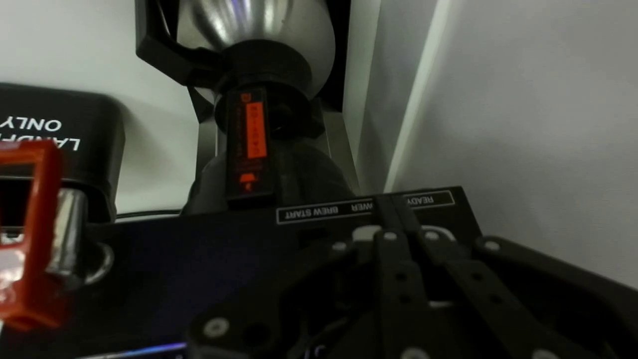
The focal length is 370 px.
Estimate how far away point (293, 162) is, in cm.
26.6
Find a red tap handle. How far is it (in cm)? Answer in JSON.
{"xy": [35, 240], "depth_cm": 12.1}
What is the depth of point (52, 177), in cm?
12.5
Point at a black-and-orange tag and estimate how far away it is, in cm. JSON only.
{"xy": [251, 144], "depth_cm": 20.2}
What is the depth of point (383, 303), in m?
0.09
